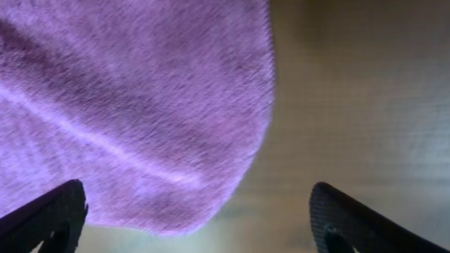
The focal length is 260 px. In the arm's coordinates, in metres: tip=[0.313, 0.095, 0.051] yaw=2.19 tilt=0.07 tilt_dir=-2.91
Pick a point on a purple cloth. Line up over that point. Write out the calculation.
Purple cloth: at (106, 58)
Going straight down, the gripper lands at: (192, 126)
Gap right in the image ≈ -0.045 m
Gap up in the image ≈ 0.040 m
Image right, in the arm's axes = (cos(yaw), sin(yaw)) = (cos(2.19), sin(2.19)) = (-0.580, 0.814)
Image up, in the arm's axes = (-sin(yaw), cos(yaw)) = (-0.814, -0.580)
Move = gap right · image right + gap up · image up = -0.045 · (-0.580, 0.814) + 0.040 · (-0.814, -0.580) = (-0.006, -0.060) m
Target = tip + move = (0.313, 0.095) + (-0.006, -0.060) = (0.307, 0.035) m
Distance to move = √((-0.006)² + (-0.060)²) = 0.060 m
Lined up before the move (within 0.02 m)? 0.060 ≥ 0.02, so no
